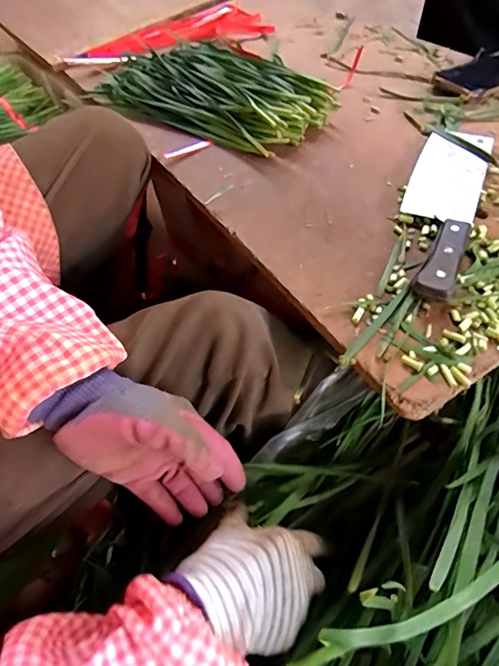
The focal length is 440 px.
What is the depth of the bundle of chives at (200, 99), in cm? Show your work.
Edges: (113, 71), (325, 123)
Actual span across the line of sight: about 30.5 cm
Span in the image = sqrt((325 - 113)^2 + (123 - 71)^2) = 218 px
Depth = focal length * actual span / span in the image = 440 * 30.5 / 218 = 61.6 cm
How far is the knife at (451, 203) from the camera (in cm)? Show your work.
Edges: (463, 132), (415, 292)
Actual span across the line of sight: about 16.8 cm
Span in the image = sqrt((463 - 415)^2 + (292 - 132)^2) = 167 px
Depth = focal length * actual span / span in the image = 440 * 16.8 / 167 = 44.3 cm
